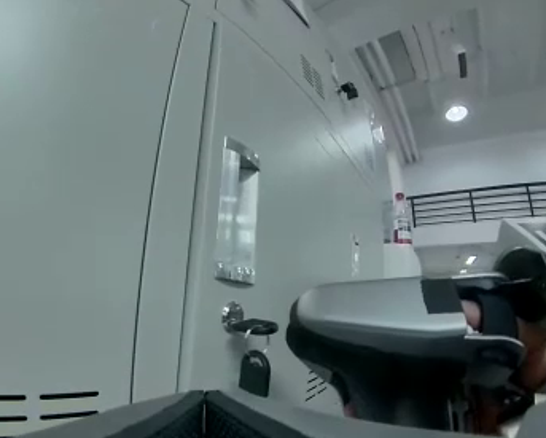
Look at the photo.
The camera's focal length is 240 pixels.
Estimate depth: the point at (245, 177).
about 19.8 cm
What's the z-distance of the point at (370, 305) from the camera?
about 10.3 cm
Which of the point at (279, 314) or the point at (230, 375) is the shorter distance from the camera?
the point at (230, 375)
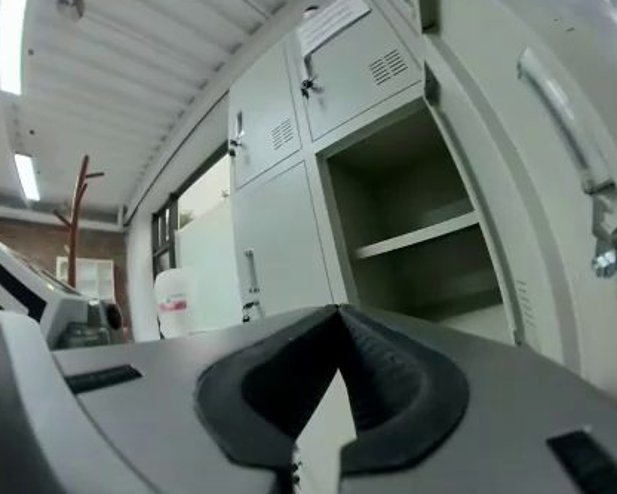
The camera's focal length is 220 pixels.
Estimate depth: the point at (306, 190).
about 45.0 cm
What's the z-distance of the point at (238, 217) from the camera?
about 60.6 cm
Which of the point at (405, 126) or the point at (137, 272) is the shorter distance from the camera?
the point at (405, 126)
